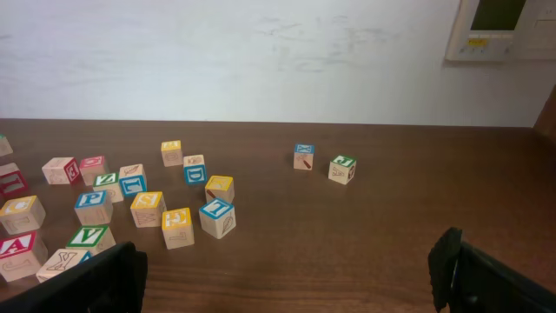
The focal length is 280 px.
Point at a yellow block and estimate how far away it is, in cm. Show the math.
Location: (176, 217)
Edge pixels: (163, 221), (189, 216)
Size in the image = √((189 - 163)² + (221 - 216)²) = 26 px
Physical size ≈ 2.8 cm
Distance from the camera = focal length × physical size / size in the image = 280 × 2.8 / 26 = 30.2 cm
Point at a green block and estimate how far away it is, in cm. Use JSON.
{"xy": [88, 236], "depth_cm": 29.2}
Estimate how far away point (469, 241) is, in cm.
33.2
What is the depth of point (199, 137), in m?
0.565
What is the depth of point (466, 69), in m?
0.570
